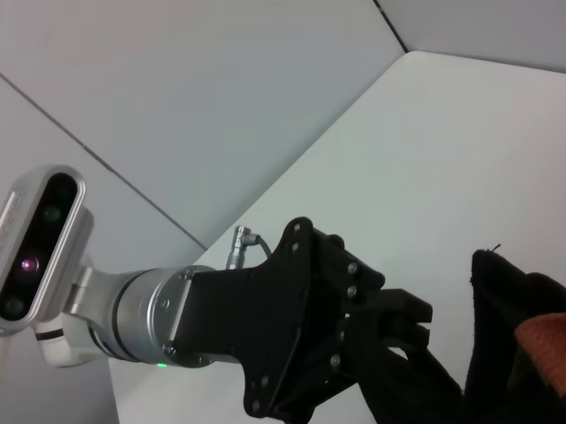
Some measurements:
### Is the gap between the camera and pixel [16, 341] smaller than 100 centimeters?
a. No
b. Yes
b

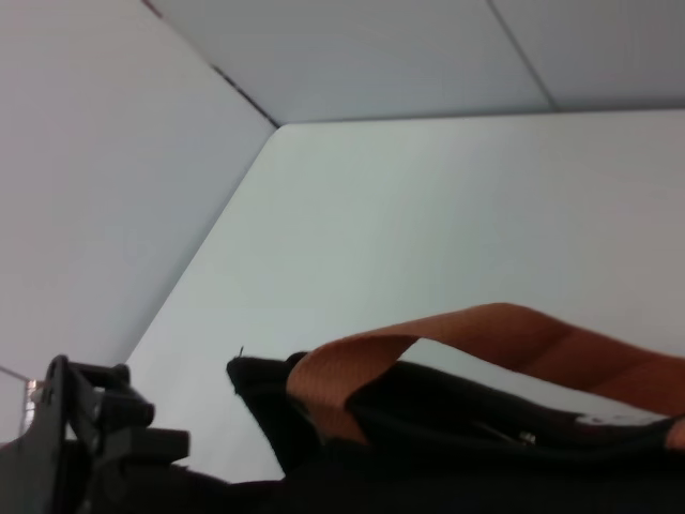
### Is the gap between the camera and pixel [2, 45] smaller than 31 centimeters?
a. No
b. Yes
a

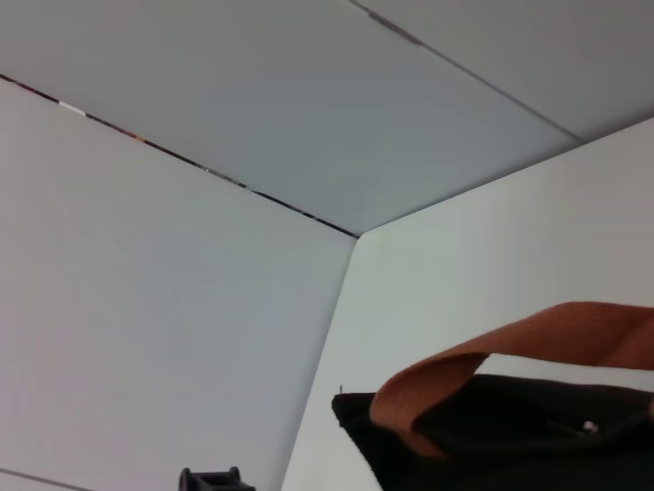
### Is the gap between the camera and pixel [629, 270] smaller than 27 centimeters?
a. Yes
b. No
b

